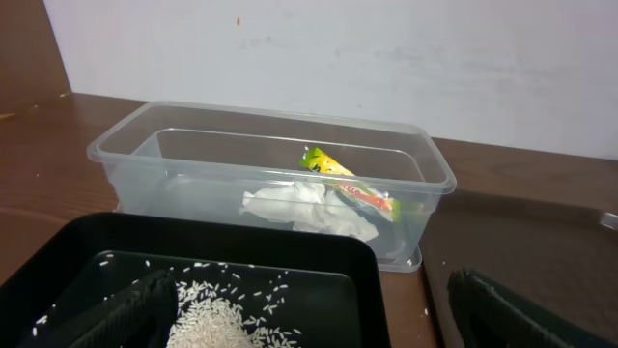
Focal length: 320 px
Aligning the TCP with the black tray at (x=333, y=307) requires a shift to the right.
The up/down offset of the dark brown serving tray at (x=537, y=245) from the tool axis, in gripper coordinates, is 6.4 inches down.
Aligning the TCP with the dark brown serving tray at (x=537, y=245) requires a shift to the right.
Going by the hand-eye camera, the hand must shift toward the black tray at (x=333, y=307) down.
